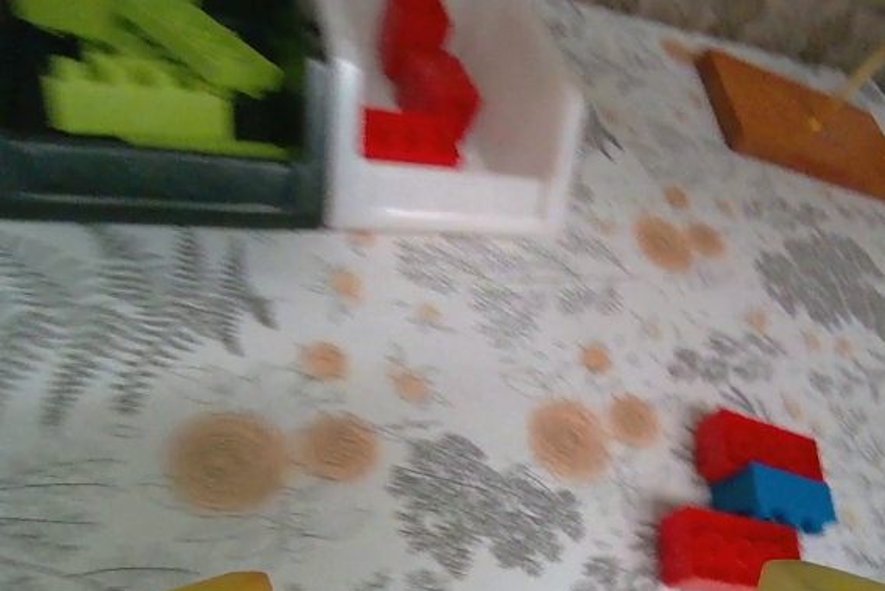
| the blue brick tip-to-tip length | 2.1 inches |
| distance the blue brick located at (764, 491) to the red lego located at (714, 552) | 1.6 inches |
